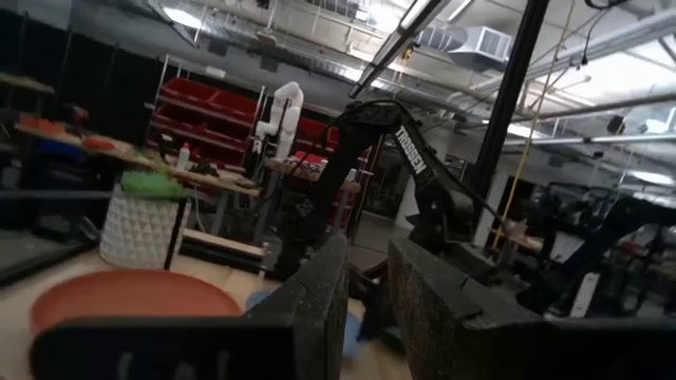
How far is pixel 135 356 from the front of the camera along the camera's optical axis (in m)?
0.035

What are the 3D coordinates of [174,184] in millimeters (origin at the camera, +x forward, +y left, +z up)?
(623, 303, 16)

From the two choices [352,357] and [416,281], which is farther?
[352,357]

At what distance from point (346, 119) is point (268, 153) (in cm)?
196.9

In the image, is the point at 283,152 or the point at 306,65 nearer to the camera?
the point at 283,152

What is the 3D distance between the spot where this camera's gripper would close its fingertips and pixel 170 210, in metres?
0.567

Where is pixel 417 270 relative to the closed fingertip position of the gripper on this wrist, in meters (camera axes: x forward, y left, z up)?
(-0.032, -0.007, 0.001)

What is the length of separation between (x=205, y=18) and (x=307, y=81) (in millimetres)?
1378

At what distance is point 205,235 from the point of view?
80.9 centimetres

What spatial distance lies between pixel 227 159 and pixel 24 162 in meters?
1.443

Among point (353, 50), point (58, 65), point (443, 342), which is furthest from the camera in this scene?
point (353, 50)

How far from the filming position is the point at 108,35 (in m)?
3.785

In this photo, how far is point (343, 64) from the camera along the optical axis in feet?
14.369

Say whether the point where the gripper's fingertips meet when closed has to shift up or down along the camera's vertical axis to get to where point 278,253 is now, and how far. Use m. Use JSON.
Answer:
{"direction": "down", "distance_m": 0.111}

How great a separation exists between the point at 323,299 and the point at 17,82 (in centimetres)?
360.2

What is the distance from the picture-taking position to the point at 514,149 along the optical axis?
4323mm

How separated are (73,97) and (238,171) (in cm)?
155.1

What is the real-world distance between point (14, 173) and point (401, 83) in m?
3.938

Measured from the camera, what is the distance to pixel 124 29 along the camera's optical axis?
151.14 inches

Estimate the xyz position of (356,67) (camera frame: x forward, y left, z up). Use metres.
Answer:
(4.414, -0.205, 1.628)

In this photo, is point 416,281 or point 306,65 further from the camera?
point 306,65

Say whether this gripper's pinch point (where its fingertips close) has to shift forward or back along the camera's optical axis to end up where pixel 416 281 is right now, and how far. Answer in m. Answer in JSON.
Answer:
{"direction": "back", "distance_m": 0.033}

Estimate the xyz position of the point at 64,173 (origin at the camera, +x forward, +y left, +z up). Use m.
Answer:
(2.086, 1.700, 0.119)

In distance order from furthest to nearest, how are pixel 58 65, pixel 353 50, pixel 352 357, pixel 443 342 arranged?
pixel 353 50, pixel 58 65, pixel 352 357, pixel 443 342

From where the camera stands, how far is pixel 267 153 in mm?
2517

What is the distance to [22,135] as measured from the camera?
2.100m

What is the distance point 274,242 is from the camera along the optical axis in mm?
740
